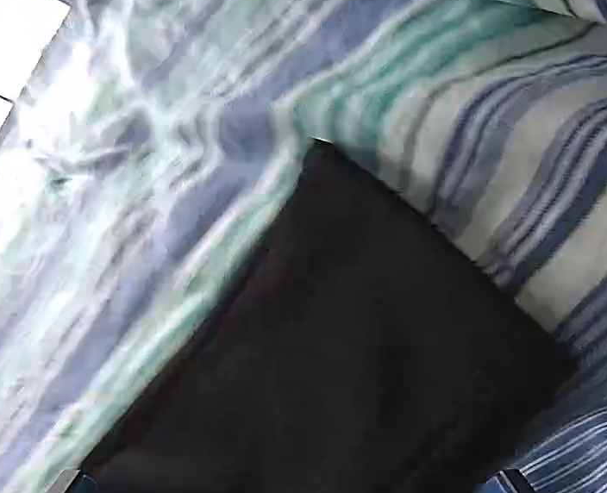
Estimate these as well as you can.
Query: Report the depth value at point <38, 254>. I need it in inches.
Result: 21.7 in, roughly.
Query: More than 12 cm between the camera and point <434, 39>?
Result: yes
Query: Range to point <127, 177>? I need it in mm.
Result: Roughly 412 mm from the viewpoint.
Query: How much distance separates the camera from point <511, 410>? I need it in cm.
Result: Looks like 12.0 cm.
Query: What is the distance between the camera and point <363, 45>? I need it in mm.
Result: Point <363, 45> sits about 219 mm away.
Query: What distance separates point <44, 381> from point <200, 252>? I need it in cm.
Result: Around 22.2 cm, point to point.
